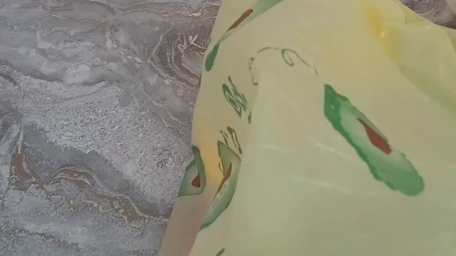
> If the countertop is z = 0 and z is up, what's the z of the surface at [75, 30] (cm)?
0 cm.
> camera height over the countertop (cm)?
34 cm.
